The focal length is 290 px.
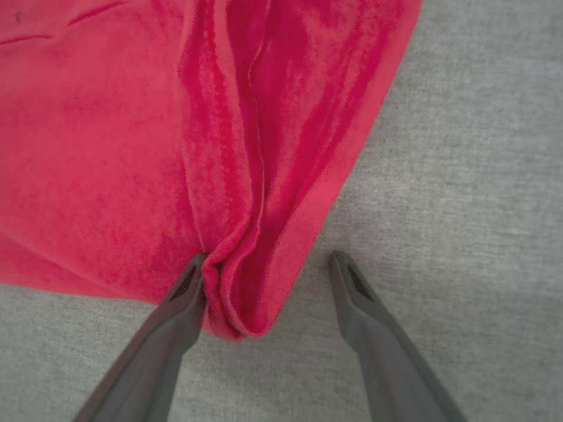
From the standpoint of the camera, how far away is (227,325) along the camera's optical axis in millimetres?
92

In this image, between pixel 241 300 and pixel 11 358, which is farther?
pixel 11 358

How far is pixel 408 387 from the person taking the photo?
0.204 ft

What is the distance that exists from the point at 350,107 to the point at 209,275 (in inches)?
2.71

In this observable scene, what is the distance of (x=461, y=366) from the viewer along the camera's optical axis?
0.301ft

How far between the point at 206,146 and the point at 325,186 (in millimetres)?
41

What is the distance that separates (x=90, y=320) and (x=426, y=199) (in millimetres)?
132

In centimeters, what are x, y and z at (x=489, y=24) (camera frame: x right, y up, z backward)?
(6.8, 6.1, -9.5)

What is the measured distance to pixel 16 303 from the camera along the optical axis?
4.59 inches

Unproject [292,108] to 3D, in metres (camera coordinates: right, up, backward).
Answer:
(0.004, 0.033, -0.093)

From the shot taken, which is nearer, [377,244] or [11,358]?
[377,244]

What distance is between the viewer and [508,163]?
9.1 centimetres

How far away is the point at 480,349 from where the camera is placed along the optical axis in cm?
9.1

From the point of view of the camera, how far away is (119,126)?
10.2 centimetres

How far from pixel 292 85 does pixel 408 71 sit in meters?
0.04

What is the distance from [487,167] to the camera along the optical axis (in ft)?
0.30

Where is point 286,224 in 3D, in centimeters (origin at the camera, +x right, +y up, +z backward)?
(0.1, -0.4, -9.0)

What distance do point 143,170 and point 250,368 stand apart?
3.14 inches

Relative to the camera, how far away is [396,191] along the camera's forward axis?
9.5 centimetres

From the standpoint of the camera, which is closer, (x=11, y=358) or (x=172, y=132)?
(x=172, y=132)

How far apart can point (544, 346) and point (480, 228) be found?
0.04 metres
